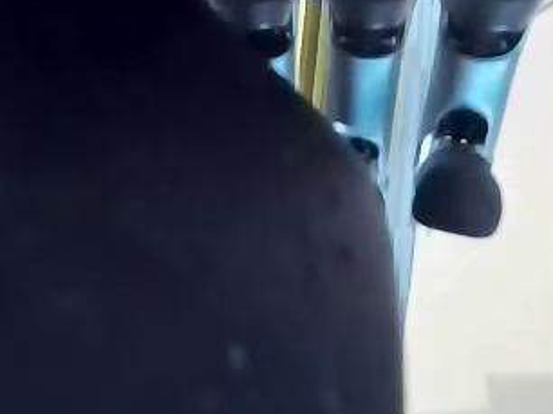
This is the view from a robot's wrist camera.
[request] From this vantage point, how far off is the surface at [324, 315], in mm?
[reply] 64 mm
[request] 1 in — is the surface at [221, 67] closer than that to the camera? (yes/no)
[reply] no
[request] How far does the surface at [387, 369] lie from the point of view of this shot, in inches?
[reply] 2.8 in
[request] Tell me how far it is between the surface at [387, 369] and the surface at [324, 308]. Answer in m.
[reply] 0.014 m
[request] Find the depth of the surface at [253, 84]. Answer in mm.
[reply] 65 mm
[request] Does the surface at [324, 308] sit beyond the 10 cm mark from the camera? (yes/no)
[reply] no
